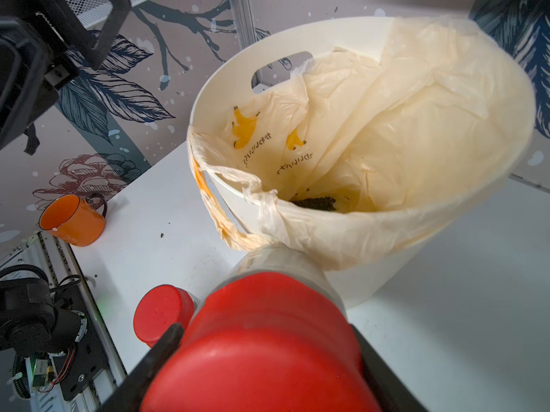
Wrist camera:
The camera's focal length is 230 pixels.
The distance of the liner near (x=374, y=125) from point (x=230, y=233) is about 0.28m.
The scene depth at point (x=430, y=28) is 0.25m.
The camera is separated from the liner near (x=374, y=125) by 0.35m.
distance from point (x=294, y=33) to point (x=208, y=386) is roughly 0.36m
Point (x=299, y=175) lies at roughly 0.45m from the camera.
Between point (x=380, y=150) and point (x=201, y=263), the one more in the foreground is point (x=380, y=150).
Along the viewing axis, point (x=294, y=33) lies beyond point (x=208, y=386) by 0.25m.
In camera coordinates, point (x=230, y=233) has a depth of 0.20m.
